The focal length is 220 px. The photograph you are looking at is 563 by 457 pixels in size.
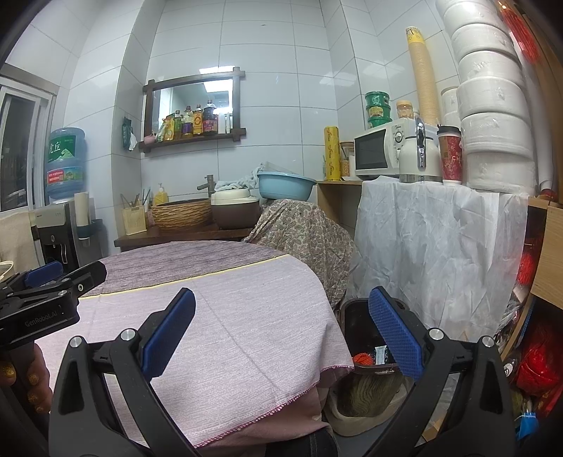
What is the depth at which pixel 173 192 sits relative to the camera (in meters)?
1.35

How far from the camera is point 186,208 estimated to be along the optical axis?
1.01m

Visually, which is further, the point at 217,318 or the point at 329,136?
the point at 329,136

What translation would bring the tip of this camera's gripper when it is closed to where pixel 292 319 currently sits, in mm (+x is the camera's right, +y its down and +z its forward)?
(15, 114, 203)

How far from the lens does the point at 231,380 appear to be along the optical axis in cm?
20.5

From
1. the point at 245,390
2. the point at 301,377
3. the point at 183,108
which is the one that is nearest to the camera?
the point at 245,390

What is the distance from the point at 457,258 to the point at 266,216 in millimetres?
831

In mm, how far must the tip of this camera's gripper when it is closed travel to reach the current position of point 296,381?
162

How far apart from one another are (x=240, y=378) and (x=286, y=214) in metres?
0.88

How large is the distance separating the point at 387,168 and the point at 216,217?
2.726 feet

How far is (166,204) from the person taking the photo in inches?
48.17

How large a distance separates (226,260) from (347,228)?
108.6 cm

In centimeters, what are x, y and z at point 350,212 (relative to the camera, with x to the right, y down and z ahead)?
(45.8, -10.0, 141.1)

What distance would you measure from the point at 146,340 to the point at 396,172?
0.95 metres

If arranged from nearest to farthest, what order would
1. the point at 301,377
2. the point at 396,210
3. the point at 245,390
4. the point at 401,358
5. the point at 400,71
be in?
1. the point at 401,358
2. the point at 245,390
3. the point at 301,377
4. the point at 396,210
5. the point at 400,71

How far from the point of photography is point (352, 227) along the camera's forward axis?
1.42 m

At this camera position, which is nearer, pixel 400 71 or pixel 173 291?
pixel 173 291

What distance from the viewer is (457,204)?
0.41 metres

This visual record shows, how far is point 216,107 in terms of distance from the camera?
1278mm

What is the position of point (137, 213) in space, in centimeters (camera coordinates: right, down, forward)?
(-84.1, -7.6, 105.4)

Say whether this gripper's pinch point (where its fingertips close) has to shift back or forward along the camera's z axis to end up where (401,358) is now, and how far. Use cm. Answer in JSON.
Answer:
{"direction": "back", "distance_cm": 6.2}

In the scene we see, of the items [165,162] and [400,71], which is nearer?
[400,71]

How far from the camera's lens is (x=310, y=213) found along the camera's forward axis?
1.08 m

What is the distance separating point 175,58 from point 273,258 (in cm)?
168.0

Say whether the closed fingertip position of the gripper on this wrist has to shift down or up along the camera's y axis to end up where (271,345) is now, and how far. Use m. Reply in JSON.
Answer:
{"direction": "down", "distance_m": 0.129}

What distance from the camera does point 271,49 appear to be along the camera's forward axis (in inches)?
49.49

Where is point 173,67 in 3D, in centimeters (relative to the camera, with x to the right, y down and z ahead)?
(-82.4, -120.7, 114.9)
